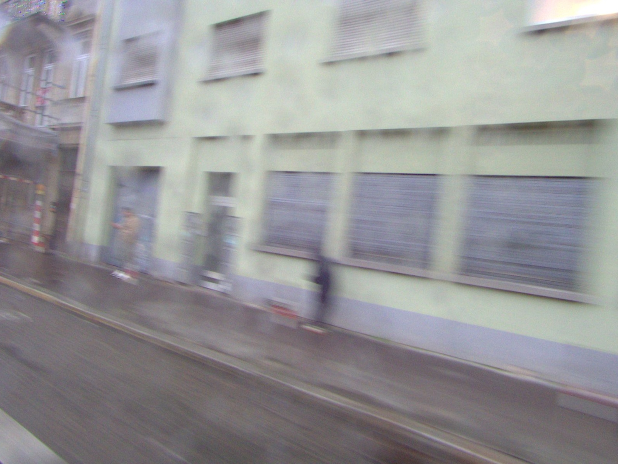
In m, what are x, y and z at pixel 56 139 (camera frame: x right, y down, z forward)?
(-8.16, -2.87, 12.49)

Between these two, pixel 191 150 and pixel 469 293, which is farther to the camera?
pixel 191 150

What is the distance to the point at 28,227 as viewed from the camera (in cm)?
1279

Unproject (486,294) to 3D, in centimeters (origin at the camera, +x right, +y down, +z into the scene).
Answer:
(267, 91, 572)

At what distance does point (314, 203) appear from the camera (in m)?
7.70

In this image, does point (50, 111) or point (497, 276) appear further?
point (50, 111)

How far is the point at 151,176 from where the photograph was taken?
10550 mm

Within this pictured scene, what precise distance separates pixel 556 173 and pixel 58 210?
14.4 m

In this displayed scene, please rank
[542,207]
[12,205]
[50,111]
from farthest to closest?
[50,111]
[12,205]
[542,207]

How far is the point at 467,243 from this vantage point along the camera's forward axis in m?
6.12

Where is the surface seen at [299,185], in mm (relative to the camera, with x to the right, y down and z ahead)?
(-189, -935, 7945)

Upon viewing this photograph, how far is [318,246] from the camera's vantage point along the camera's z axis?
24.9 ft

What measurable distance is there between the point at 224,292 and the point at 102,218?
523 centimetres

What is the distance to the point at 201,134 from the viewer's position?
30.6ft

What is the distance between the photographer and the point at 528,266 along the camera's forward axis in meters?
5.66

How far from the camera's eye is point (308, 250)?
302 inches

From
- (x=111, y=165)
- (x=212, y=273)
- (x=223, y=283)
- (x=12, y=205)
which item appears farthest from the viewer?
(x=12, y=205)

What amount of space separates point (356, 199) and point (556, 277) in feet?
11.2

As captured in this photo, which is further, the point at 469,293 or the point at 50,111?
the point at 50,111

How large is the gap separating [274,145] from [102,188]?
6093 mm

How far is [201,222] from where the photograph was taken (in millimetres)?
9275

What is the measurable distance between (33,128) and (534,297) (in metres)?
14.2

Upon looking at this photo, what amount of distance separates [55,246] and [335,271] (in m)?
11.3
